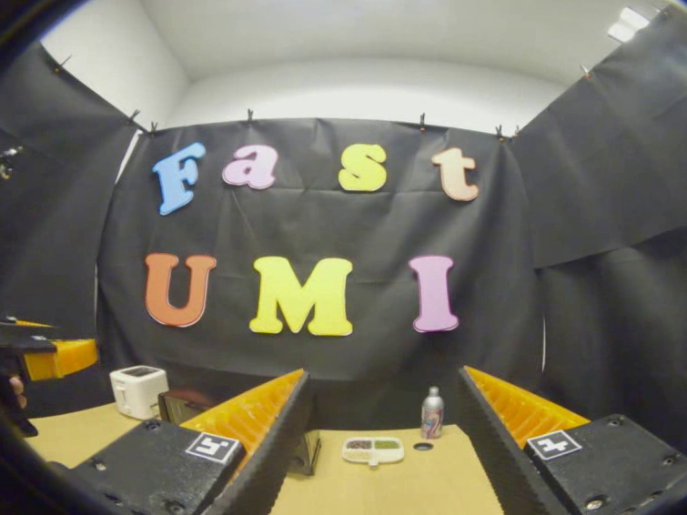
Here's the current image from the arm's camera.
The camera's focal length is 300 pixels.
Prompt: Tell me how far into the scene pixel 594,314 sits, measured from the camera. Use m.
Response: 0.630 meters

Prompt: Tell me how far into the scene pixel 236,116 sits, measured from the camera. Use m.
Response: 1.217 meters

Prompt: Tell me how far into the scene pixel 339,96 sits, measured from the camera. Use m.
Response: 1.582 meters

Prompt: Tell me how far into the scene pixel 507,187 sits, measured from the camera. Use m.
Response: 1.092 meters

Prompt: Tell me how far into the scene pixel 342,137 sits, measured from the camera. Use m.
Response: 1.189 meters

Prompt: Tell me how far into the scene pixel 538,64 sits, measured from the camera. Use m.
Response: 1.646 meters

